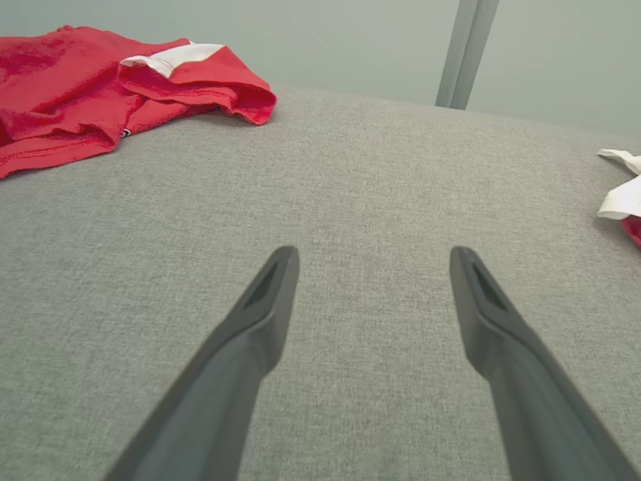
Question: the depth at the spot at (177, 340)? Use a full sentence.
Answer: The spot at (177, 340) lies at roughly 0.187m from the camera.

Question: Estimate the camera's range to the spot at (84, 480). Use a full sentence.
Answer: The range from the camera to the spot at (84, 480) is 0.149m.

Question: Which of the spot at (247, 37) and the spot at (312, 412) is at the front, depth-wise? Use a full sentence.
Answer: Of the two, the spot at (247, 37) and the spot at (312, 412), the one nearest the camera is the spot at (312, 412).

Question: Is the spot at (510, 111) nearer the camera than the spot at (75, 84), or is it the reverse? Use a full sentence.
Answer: In this photo, of the spot at (510, 111) and the spot at (75, 84), the one closer to the camera is the spot at (75, 84).

